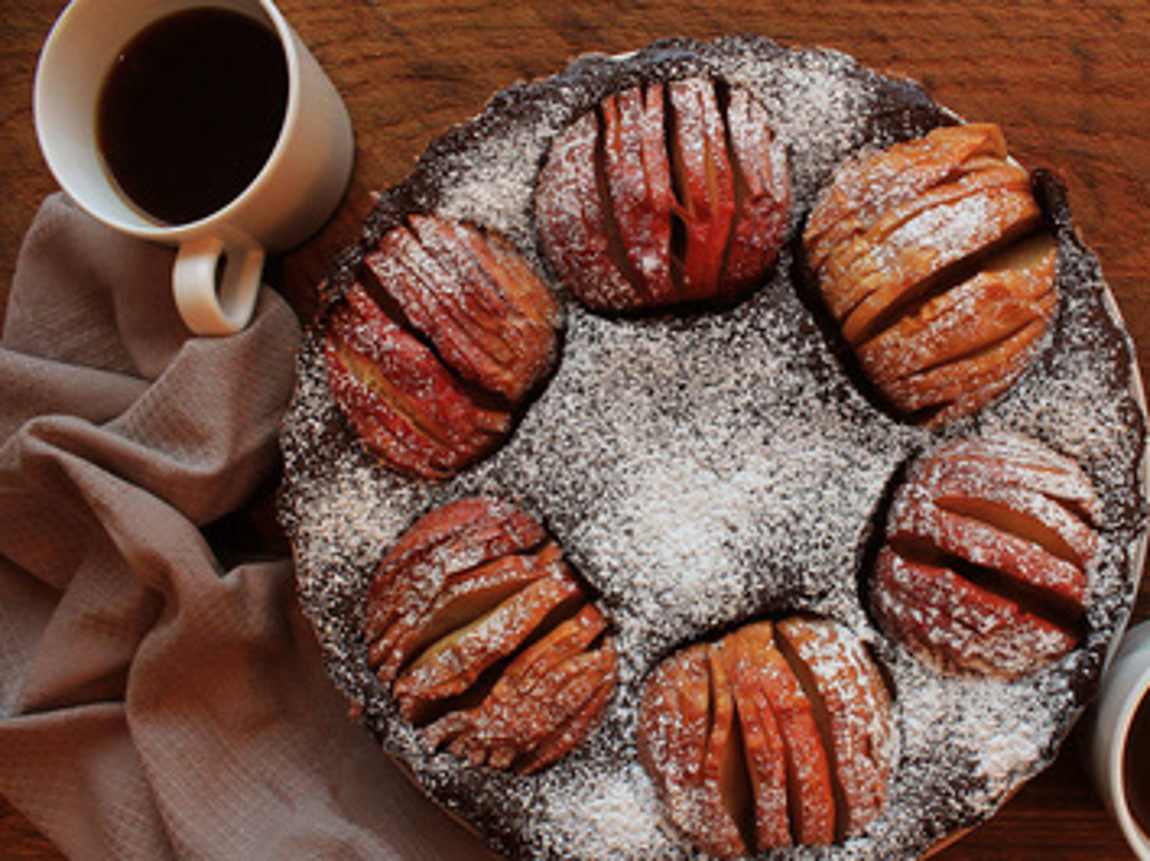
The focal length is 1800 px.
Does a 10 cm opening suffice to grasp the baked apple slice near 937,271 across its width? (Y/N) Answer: Y
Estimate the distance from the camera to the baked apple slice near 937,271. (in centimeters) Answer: 52.4 cm
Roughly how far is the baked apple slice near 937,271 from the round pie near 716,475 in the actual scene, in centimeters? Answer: 9.2 cm
